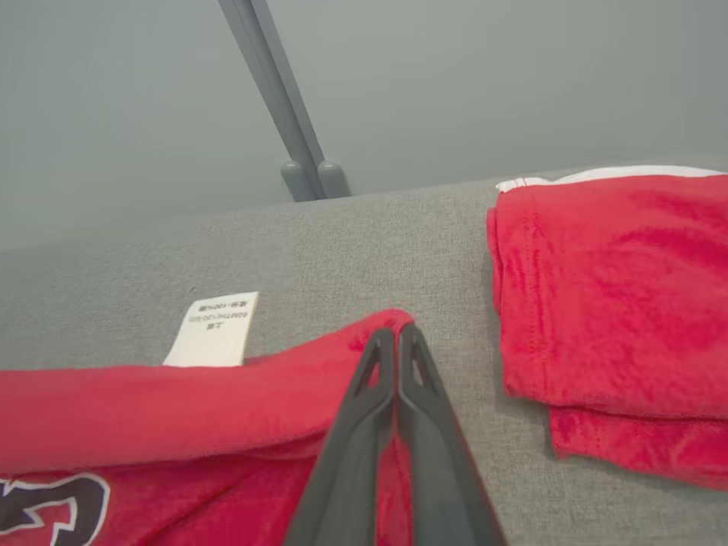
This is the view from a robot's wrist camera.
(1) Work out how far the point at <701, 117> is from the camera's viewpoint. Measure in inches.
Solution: Approx. 17.2 inches.
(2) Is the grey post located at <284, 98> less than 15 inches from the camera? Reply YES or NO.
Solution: NO.
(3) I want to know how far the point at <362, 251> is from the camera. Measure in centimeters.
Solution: Approx. 25.4 centimeters.
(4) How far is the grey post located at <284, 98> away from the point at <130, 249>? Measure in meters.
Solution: Approx. 0.325 meters.
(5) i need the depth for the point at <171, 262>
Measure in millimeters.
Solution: Approx. 297 millimeters.
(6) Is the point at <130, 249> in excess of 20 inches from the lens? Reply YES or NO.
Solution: NO.
